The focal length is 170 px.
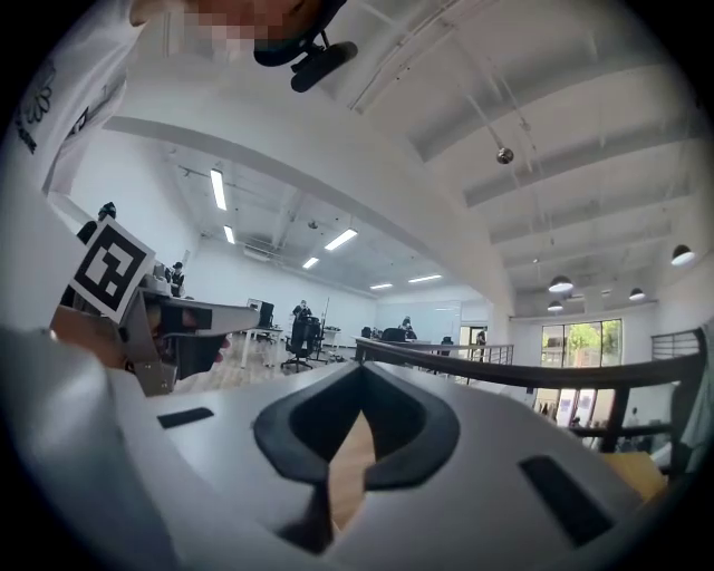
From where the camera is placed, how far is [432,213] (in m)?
2.019

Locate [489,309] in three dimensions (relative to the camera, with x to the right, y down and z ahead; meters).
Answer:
(3.391, 0.722, 3.859)

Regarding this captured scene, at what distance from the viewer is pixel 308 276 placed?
5.188 meters

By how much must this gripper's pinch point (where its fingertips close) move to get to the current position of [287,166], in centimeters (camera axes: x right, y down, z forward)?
(-55.5, -92.1, 94.7)

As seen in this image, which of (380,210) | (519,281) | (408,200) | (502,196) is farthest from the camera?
(519,281)

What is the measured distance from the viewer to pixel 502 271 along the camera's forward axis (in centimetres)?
391.7

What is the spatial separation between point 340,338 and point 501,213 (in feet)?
17.283

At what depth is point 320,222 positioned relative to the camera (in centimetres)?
390.7

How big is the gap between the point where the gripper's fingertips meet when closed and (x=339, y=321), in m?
5.213

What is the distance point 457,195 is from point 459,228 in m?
0.705

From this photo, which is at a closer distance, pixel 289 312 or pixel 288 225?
pixel 288 225

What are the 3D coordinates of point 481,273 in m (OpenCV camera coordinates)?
(2.297, -0.169, 2.858)

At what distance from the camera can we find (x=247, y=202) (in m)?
3.220

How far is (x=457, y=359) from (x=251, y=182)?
409.0 centimetres

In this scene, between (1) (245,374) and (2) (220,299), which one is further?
(2) (220,299)

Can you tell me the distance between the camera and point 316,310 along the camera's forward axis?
5.467 metres

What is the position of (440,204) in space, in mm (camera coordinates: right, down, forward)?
(1113, -1118, 2164)

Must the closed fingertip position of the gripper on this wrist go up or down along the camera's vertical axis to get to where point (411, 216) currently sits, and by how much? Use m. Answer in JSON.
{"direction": "up", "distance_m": 0.782}

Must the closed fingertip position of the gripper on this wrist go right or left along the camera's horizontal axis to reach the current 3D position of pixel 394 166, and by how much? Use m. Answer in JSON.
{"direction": "right", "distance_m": 0.371}

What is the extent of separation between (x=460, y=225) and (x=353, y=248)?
3.129m

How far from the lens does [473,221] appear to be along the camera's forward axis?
9.461ft

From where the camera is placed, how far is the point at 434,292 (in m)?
4.940

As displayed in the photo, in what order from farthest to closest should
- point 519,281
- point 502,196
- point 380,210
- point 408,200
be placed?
point 519,281 > point 502,196 > point 408,200 > point 380,210

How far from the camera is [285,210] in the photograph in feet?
11.334

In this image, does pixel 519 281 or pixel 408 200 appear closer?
pixel 408 200

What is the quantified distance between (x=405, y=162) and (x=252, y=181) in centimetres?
288.1

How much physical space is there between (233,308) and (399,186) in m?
1.979
